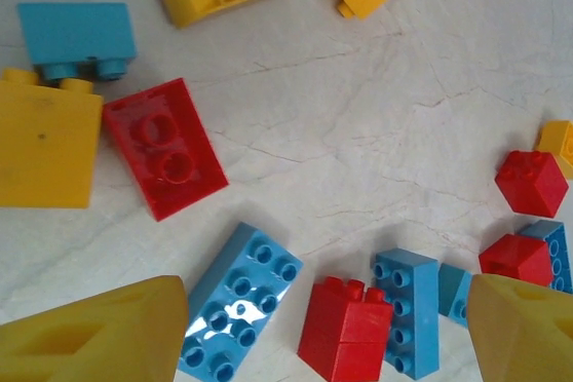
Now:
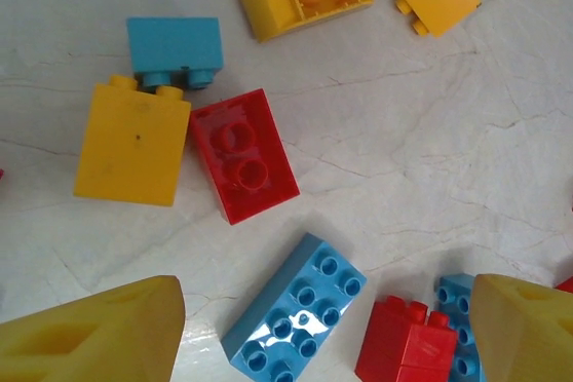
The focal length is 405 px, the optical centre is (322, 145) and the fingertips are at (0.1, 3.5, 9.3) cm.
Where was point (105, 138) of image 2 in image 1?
[1, 139]
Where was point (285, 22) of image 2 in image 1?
[204, 6]
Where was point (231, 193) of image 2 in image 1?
[156, 188]
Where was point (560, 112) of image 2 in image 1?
[481, 89]
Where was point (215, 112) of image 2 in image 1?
[132, 104]
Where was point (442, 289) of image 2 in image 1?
[377, 265]
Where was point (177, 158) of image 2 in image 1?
[90, 156]
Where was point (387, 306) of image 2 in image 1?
[326, 287]
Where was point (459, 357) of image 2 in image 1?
[395, 328]
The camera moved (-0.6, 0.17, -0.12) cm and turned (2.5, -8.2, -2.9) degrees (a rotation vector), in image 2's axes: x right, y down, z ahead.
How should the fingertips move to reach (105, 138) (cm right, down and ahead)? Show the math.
Match in image 1: (1, 139)
Lens distortion: small, but the parallax is too slight for a reliable depth
Depth by eye ≈ 13.4 cm
Right of the camera = (x - centre x) × depth / focal length = (105 - 322) × 13.4 / 405 = -7.2 cm
Down from the camera = (y - centre y) × depth / focal length = (138 - 145) × 13.4 / 405 = -0.2 cm
From the fingertips = (right, down, depth) - fingertips = (-7.2, -0.2, 13.4) - (0.1, 3.5, 9.3) = (-7.3, -3.7, 4.1) cm
Is that point where the fingertips would close? no
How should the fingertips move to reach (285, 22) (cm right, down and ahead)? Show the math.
Match in image 1: (204, 6)
Lens distortion: small, but the parallax is too slight for a reliable depth
Depth by eye ≈ 17.4 cm
Right of the camera = (x - centre x) × depth / focal length = (285 - 322) × 17.4 / 405 = -1.6 cm
Down from the camera = (y - centre y) × depth / focal length = (22 - 145) × 17.4 / 405 = -5.3 cm
From the fingertips = (right, down, depth) - fingertips = (-1.6, -5.3, 17.4) - (0.1, 3.5, 9.3) = (-1.7, -8.8, 8.1) cm
Is that point where the fingertips would close? no
